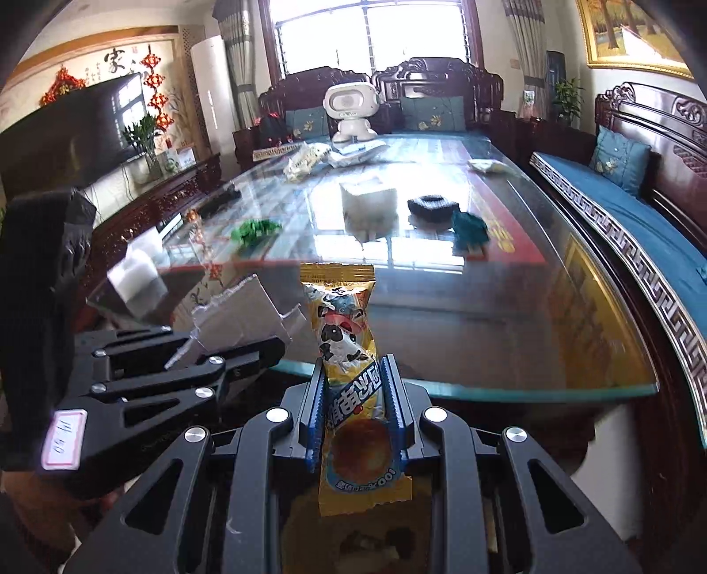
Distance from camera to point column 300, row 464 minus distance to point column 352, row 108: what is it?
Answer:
-96.1 centimeters
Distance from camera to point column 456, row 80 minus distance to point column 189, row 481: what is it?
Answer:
150.7 centimeters
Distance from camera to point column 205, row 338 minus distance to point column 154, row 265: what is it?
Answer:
-30.8 centimeters
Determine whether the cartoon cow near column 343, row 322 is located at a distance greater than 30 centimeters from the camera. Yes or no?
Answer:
no
